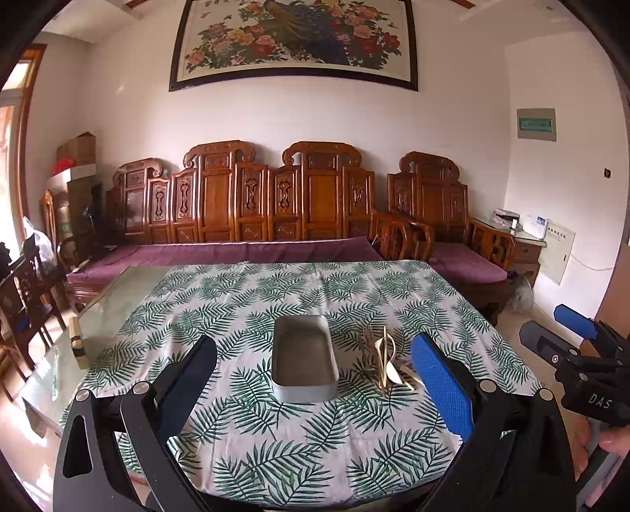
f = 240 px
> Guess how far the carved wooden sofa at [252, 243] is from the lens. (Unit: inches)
58.2
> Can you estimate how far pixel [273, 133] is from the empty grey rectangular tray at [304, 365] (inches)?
57.9
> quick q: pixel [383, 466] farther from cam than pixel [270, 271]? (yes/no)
no
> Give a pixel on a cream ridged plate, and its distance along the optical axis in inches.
not in frame
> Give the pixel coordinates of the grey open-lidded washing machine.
not in view
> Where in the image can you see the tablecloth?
[315, 432]
